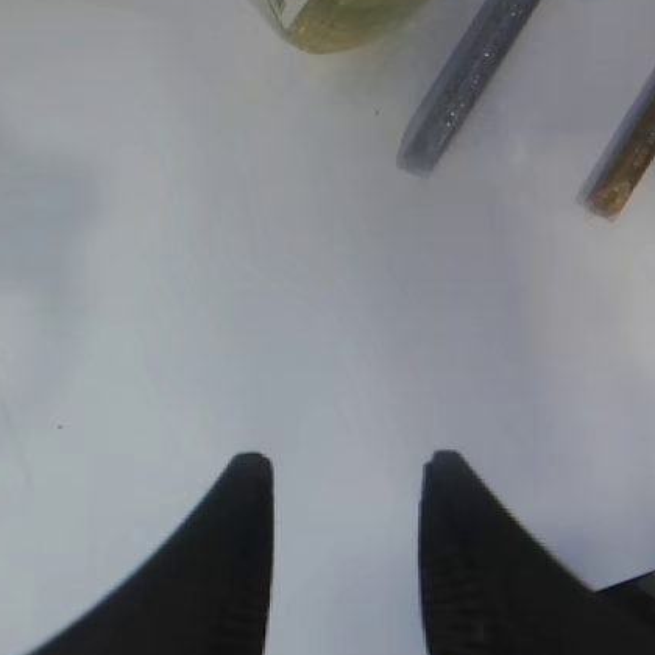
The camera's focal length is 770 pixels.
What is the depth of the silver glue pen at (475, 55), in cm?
31.8
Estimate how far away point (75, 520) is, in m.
0.294
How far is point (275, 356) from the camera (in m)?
0.309
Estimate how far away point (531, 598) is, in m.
0.078
